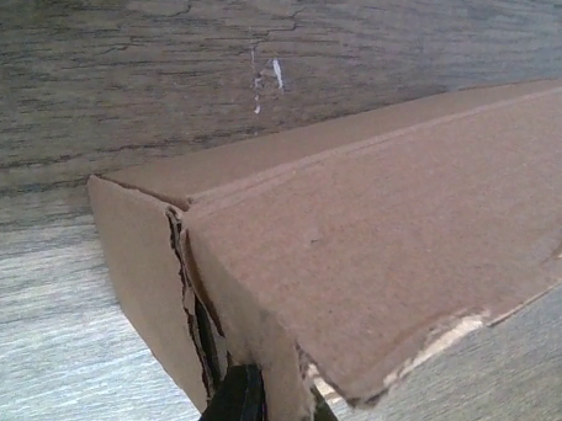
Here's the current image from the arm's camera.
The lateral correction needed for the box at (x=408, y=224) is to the right.
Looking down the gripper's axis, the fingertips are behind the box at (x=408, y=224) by 1.3 cm.
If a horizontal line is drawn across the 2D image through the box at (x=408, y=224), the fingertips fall below it.
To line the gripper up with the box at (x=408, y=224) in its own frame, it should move 2.8 cm to the right and 3.1 cm up.
